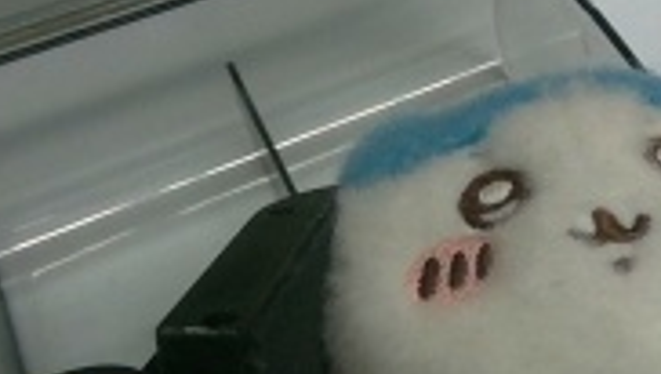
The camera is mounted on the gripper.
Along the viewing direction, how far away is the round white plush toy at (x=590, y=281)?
2.6 inches

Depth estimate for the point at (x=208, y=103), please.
7.0 inches

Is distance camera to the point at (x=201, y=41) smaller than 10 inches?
Yes

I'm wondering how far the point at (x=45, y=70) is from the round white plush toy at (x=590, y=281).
4.8 inches

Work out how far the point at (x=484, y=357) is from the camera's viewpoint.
2.7 inches

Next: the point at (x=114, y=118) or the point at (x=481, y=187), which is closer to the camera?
The point at (x=481, y=187)

